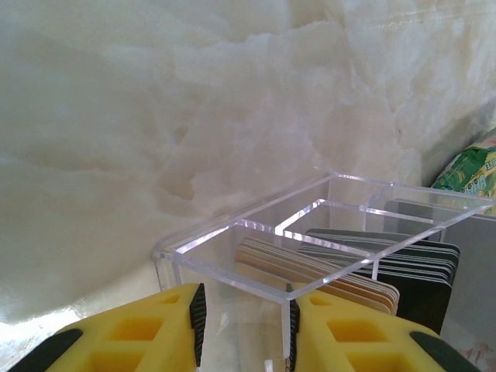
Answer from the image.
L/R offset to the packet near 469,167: 168 mm to the right
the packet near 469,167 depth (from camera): 226 mm
